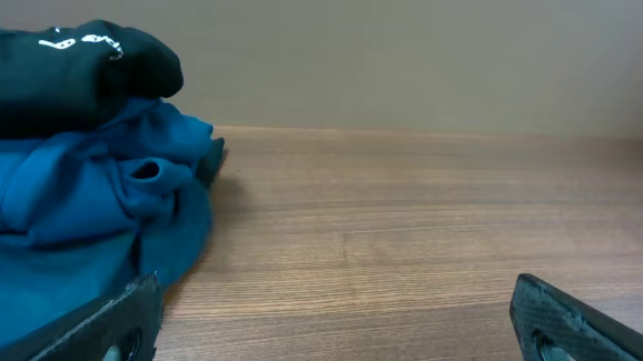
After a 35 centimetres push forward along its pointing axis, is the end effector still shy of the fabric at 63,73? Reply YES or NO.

NO

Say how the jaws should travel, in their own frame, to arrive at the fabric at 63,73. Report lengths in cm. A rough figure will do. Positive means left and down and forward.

(18, -2, 17)

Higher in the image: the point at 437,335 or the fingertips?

the fingertips

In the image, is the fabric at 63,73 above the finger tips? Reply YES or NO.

YES

